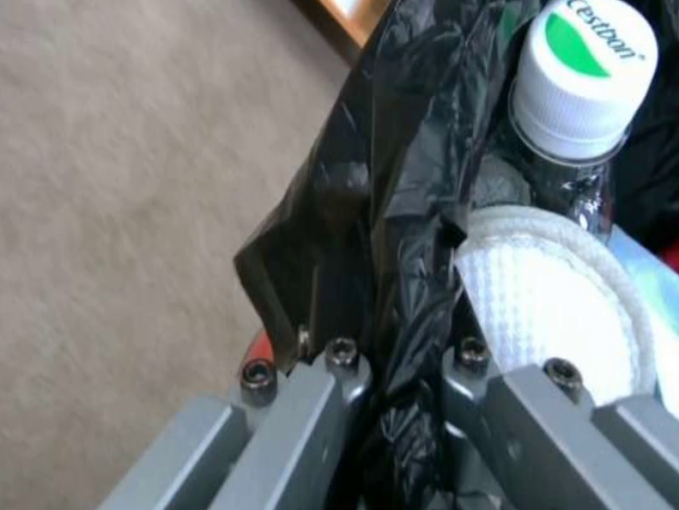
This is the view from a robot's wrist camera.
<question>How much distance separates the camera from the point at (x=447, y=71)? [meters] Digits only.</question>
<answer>0.100</answer>
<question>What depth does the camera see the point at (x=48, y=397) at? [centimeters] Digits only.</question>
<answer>47.6</answer>
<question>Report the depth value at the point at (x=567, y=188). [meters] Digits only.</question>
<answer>0.125</answer>
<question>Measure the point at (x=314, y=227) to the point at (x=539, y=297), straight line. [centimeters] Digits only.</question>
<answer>6.6</answer>
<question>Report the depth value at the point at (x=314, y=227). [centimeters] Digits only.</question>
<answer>11.5</answer>
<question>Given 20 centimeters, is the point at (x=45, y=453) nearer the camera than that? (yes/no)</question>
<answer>No.</answer>
